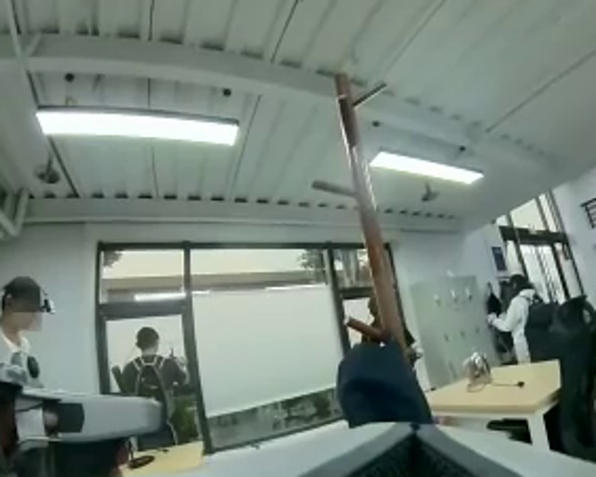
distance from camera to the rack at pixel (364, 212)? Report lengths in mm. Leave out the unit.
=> 572
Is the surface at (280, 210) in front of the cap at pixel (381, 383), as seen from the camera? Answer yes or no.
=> No
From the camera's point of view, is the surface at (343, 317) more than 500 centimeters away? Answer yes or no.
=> No
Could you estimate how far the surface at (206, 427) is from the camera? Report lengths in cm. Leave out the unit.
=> 305.3
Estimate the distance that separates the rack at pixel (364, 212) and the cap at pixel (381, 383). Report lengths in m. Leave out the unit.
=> 0.301
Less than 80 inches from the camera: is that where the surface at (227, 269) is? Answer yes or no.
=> No
